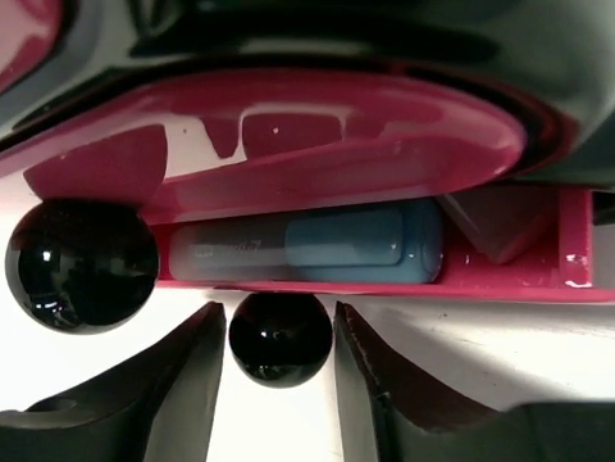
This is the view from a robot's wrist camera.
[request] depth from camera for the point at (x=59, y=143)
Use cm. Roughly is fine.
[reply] 7 cm
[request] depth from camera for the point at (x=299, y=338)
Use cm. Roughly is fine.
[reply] 14 cm
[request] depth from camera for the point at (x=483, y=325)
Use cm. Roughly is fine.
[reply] 14 cm
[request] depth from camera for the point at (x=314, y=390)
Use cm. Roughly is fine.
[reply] 18 cm
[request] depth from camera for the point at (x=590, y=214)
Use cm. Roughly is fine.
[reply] 8 cm
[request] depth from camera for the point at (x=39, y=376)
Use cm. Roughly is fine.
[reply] 37 cm
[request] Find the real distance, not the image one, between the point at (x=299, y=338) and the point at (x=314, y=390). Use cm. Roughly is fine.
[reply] 5 cm
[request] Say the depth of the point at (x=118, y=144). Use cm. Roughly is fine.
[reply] 7 cm
